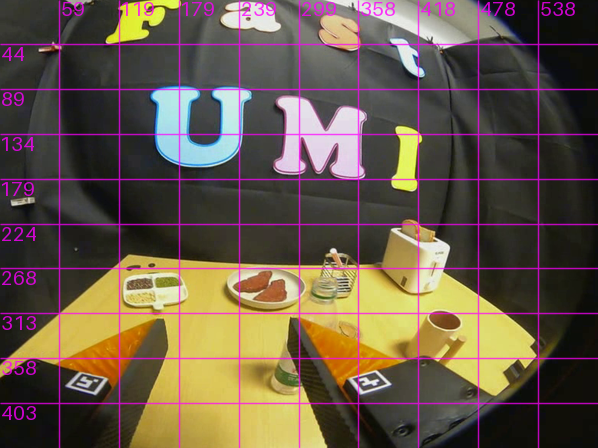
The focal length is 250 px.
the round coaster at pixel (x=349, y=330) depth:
48.2 cm.
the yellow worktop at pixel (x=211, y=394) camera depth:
26.0 cm.
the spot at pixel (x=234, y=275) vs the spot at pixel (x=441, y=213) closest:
The spot at pixel (x=234, y=275).
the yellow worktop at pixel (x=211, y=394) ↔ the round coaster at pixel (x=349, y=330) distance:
31.4 cm.
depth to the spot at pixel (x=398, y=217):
100.9 cm.
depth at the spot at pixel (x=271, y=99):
72.8 cm.
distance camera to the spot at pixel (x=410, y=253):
69.4 cm.
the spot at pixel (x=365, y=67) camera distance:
81.4 cm.
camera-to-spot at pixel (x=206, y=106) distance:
66.3 cm.
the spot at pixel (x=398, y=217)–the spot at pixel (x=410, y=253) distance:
35.2 cm.
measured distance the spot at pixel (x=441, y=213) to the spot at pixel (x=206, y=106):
114.8 cm.
